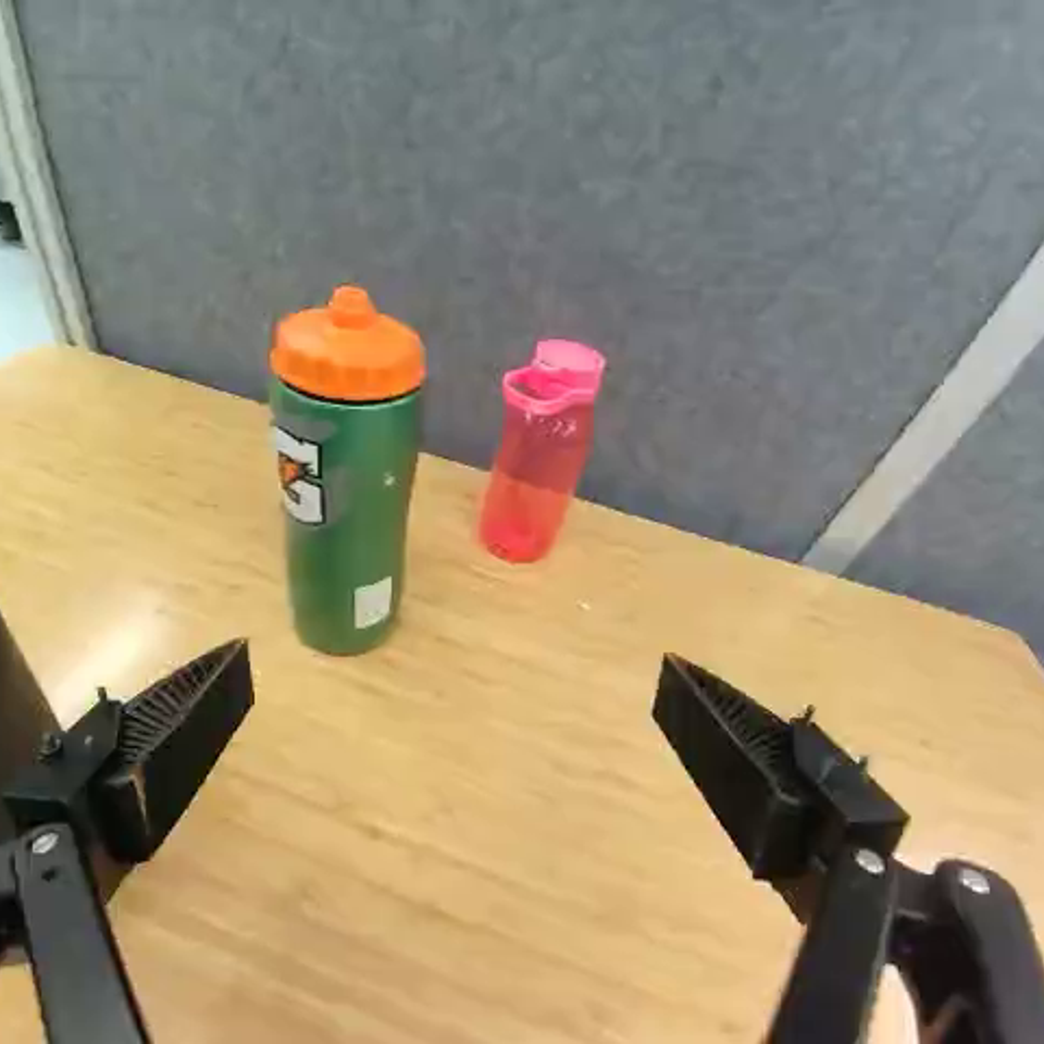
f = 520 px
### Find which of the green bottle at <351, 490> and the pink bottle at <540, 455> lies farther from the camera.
The pink bottle

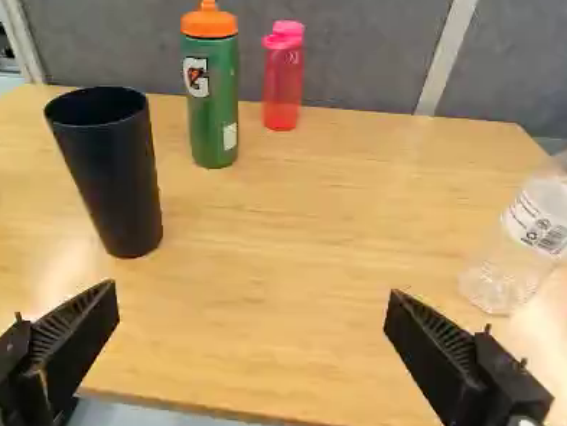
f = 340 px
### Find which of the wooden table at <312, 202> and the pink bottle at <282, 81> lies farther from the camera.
The pink bottle

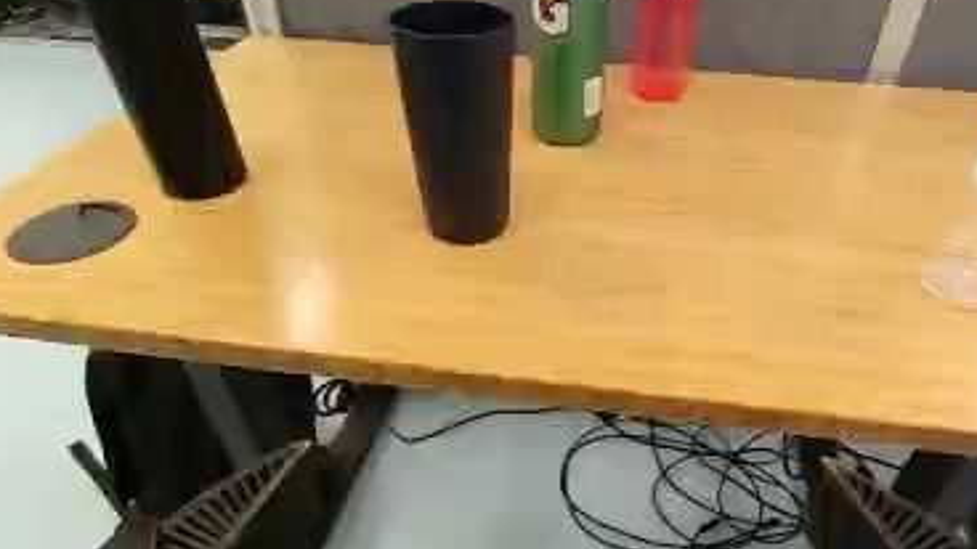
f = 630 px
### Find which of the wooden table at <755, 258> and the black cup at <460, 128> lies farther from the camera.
The wooden table

